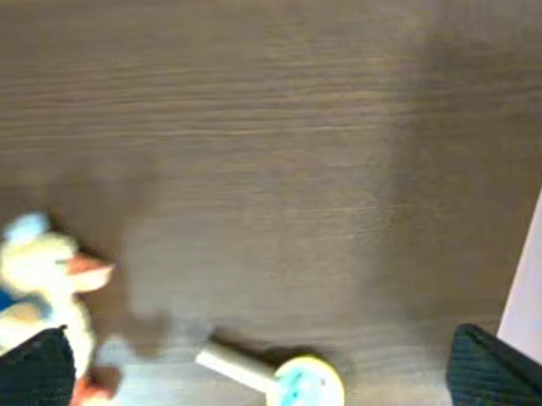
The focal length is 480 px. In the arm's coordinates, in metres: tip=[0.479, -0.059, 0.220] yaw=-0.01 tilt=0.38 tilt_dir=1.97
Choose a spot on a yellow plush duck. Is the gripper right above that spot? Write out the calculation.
Yellow plush duck: pixel (42, 270)
Where the gripper would land: (319, 197)
Error right in the picture ≈ -0.179 m
Error up in the picture ≈ -0.048 m
Picture right, in the arm's axes = (cos(yaw), sin(yaw)) = (cos(-0.01), sin(-0.01)) = (1.000, -0.010)
Picture up, in the arm's axes = (-sin(yaw), cos(yaw)) = (0.010, 1.000)
Move = error right × picture right + error up × picture up = -0.179 × (1.000, -0.010) + (-0.048) × (0.010, 1.000) = (-0.179, -0.046) m
Goal = tip + move = (0.479, -0.059) + (-0.179, -0.046) = (0.300, -0.105) m
Distance to move = √((-0.179)² + (-0.046)²) = 0.185 m
Lined up (within 0.02 m)? 0.185 ≥ 0.02, so no
